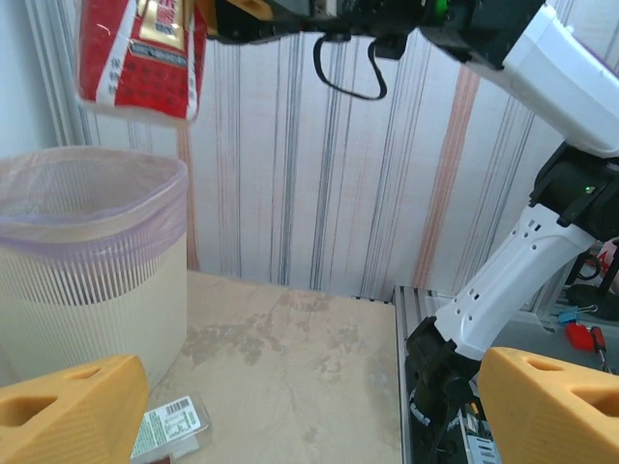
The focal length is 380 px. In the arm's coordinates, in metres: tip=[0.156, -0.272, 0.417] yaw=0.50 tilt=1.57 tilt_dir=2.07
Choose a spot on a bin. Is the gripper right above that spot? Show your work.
Bin: pixel (92, 271)
Where the gripper would land: below the picture
Gap right in the picture ≈ -0.215 m
Gap up in the picture ≈ 0.258 m
Picture right, in the arm's axes = (cos(yaw), sin(yaw)) = (cos(0.50), sin(0.50)) = (0.878, 0.479)
Picture up, in the arm's axes = (-sin(yaw), cos(yaw)) = (-0.479, 0.878)
Move = gap right × picture right + gap up × picture up = -0.215 × (0.878, 0.479) + 0.258 × (-0.479, 0.878) = (-0.312, 0.124) m
Goal = tip + move = (0.156, -0.272) + (-0.312, 0.124) = (-0.156, -0.148) m
Length of the move = √((-0.312)² + 0.124²) = 0.336 m
Lined up (within 0.02 m)? 0.336 ≥ 0.02, so no
